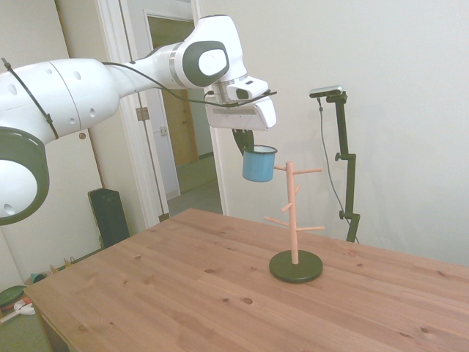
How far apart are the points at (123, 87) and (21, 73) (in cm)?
19.5
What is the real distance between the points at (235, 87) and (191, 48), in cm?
12.9
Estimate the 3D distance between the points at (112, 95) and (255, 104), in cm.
29.6
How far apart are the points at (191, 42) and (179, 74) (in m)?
0.06
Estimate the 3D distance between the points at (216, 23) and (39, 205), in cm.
45.7
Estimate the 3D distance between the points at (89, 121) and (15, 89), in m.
0.10
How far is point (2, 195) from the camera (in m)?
0.34
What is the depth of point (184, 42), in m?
0.56
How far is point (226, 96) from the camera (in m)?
0.66
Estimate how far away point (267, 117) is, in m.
0.64
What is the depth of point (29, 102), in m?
0.39
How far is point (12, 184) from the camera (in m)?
0.34
